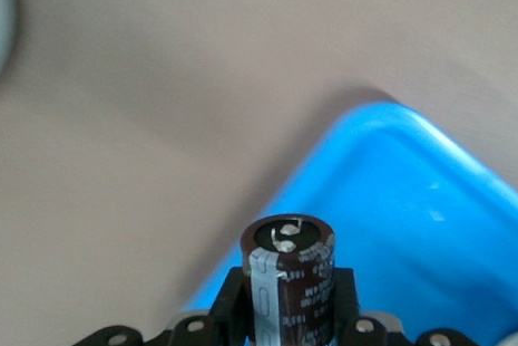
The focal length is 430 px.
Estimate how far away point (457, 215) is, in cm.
30.2
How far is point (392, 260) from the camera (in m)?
0.311
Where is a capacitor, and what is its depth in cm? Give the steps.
Position in the image: (287, 248)
Opposite edges: (252, 304), (332, 304)
Span in pixels = 332 - 252 = 80 px
Physical span ≈ 2.5 cm
Depth = focal length * physical span / span in pixels = 430 * 2.5 / 80 = 13.4 cm
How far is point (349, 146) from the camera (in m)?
0.268
